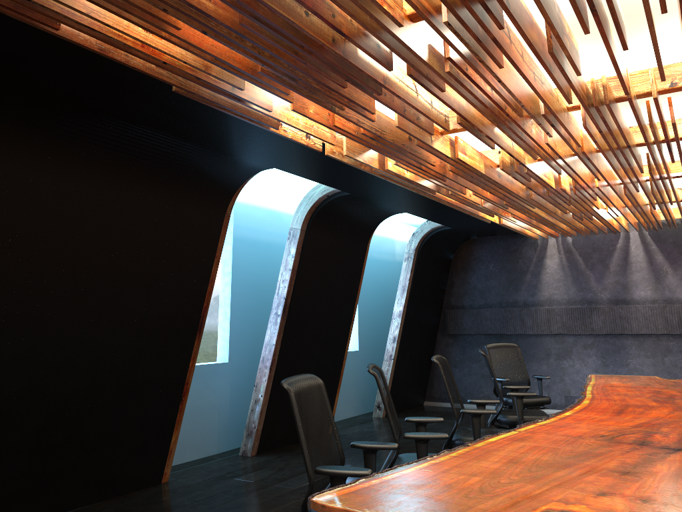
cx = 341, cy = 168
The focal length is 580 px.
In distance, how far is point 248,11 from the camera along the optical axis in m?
2.71

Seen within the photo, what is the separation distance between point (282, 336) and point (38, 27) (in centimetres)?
520

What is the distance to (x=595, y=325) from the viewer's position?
9.72 m

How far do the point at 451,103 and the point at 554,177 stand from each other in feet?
10.0

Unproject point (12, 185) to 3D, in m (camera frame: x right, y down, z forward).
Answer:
(-2.40, 0.13, 4.26)

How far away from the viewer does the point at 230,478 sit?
5.96m

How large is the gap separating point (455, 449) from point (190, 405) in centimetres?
444

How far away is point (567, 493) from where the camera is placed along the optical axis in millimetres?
2479

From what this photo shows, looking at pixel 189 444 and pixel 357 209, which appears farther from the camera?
pixel 357 209

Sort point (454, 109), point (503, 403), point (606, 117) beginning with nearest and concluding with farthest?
point (454, 109), point (606, 117), point (503, 403)

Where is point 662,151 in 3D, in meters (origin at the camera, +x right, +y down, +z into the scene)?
(2.81, -0.15, 5.12)

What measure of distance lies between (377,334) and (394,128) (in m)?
7.04

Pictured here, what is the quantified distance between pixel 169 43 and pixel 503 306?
8994 millimetres

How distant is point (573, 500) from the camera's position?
238cm

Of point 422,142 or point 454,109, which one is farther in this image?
point 422,142

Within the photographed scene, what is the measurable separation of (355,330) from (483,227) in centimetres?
289

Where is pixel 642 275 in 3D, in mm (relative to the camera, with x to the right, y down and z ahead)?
(4915, 1738, 9526)

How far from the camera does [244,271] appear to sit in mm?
8004

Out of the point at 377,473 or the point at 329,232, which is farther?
the point at 329,232

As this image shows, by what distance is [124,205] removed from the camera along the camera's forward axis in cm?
507

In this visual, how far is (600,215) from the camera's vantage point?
26.4 feet

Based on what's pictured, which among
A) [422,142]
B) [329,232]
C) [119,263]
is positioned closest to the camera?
[422,142]

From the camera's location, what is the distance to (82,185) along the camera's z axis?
473cm
